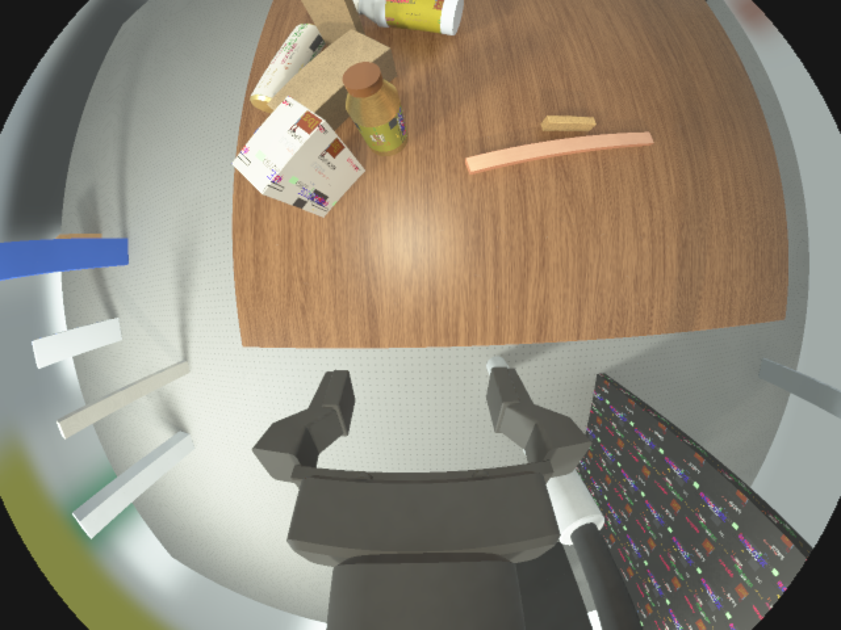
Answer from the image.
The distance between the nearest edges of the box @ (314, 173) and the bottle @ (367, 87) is 22 millimetres.
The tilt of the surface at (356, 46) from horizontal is 0°.
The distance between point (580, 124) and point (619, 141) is 66 millimetres.
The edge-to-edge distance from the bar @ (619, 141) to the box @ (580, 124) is 10 millimetres.
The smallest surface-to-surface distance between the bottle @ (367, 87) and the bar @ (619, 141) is 69 millimetres.
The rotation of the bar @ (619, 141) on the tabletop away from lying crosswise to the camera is 18°.
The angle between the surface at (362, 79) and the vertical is 90°.
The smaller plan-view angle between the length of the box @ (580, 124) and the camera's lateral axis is 11°.
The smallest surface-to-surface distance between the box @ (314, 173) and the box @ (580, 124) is 217 millimetres.
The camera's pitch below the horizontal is 80°.
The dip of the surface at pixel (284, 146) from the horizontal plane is 0°.
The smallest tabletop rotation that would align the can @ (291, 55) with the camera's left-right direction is 69°.
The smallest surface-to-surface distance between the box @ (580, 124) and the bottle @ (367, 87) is 161 millimetres.
